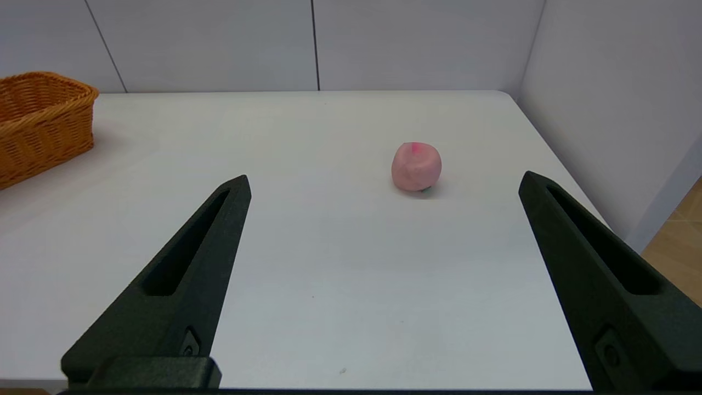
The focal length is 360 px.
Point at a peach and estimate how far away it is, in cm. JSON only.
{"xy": [416, 167], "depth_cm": 39.3}
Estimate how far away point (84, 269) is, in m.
0.339
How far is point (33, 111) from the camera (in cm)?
57.7
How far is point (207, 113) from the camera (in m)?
0.613
